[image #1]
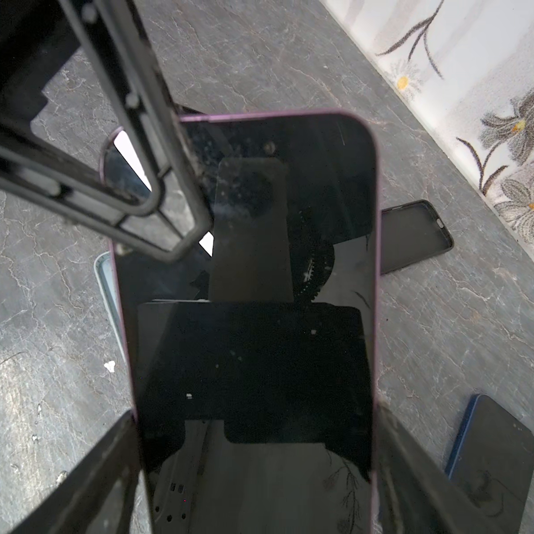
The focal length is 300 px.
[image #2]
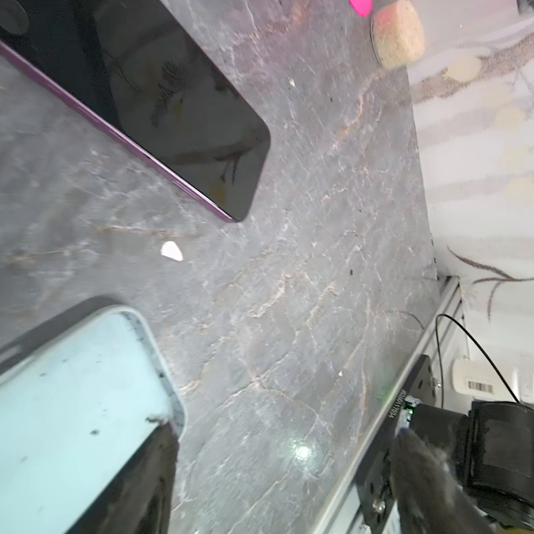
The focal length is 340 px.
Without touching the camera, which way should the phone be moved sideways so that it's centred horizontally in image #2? right
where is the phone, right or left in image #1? right
